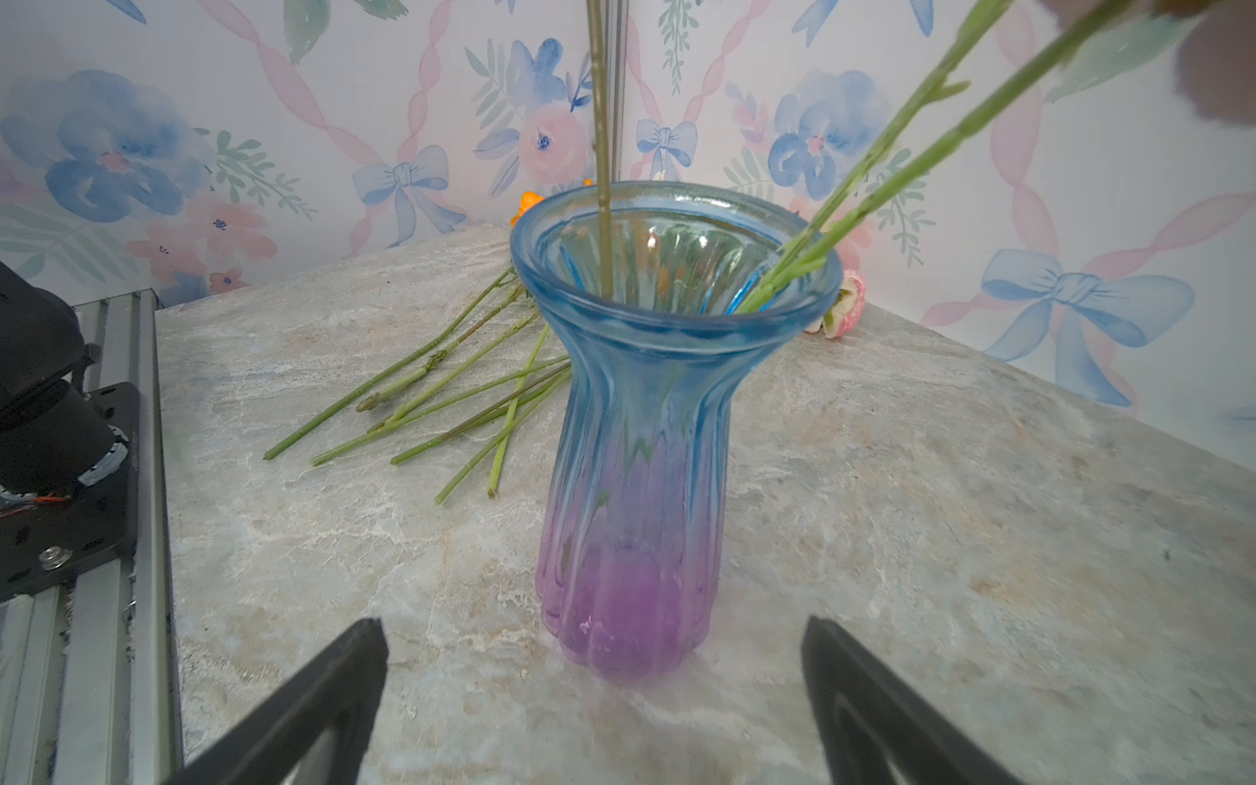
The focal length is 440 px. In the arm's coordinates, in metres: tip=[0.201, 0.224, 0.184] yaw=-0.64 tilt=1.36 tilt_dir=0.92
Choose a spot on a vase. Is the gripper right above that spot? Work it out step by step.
Vase: at (664, 352)
Spot straight below the gripper: below the image
Offset right in the image ≈ 0.019 m
Offset up in the image ≈ 0.050 m
Image right, in the arm's axes = (cos(yaw), sin(yaw)) = (cos(-0.64), sin(-0.64)) = (0.802, -0.597)
Image up, in the arm's axes = (-sin(yaw), cos(yaw)) = (0.597, 0.802)
Move = offset right * image right + offset up * image up = 0.019 * (0.802, -0.597) + 0.050 * (0.597, 0.802) = (0.045, 0.029) m
New position = tip + move = (0.201, 0.224) + (0.045, 0.029) = (0.246, 0.253) m
Distance to move = sqrt(0.045^2 + 0.029^2) = 0.054 m
Lined up (within 0.02 m)? 0.054 >= 0.02, so no
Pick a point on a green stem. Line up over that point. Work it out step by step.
Green stem: at (364, 388)
Spot straight below the gripper: below the image
Offset right in the image ≈ -0.209 m
Offset up in the image ≈ 0.289 m
Image right, in the arm's axes = (cos(yaw), sin(yaw)) = (cos(-0.64), sin(-0.64)) = (0.802, -0.597)
Image up, in the arm's axes = (-sin(yaw), cos(yaw)) = (0.597, 0.802)
Move = offset right * image right + offset up * image up = -0.209 * (0.802, -0.597) + 0.289 * (0.597, 0.802) = (0.005, 0.357) m
New position = tip + move = (0.201, 0.224) + (0.005, 0.357) = (0.206, 0.581) m
Distance to move = sqrt(0.005^2 + 0.357^2) = 0.357 m
Lined up to begin with (within 0.02 m)? 0.357 >= 0.02, so no
